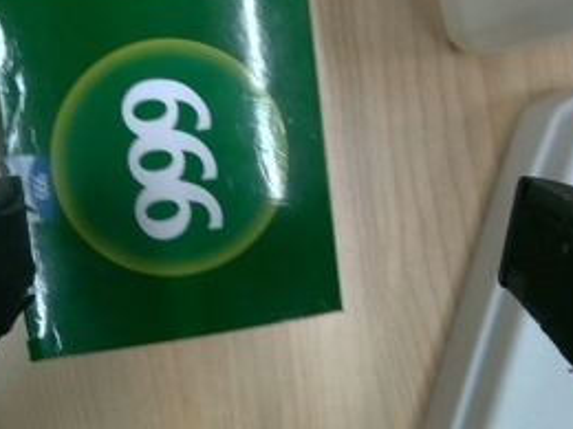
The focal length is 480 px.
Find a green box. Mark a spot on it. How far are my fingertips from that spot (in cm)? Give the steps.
Where the fingertips would meet: pixel (264, 192), depth ~ 11.2 cm
Green box: pixel (153, 82), depth ~ 10.8 cm
Forward = object depth - fingertip depth = 10.8 - 11.2 = -0.4 cm
Right of the fingertips ~ -2.5 cm
Down from the fingertips ~ -2.5 cm
Total distance = sqrt(forward**2 + right**2 + down**2) = sqrt((-0.4)**2 + (-2.5)**2 + (-2.5)**2) = 3.6 cm
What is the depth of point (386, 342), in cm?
19.8
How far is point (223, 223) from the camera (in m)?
0.112
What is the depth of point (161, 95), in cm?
10.9
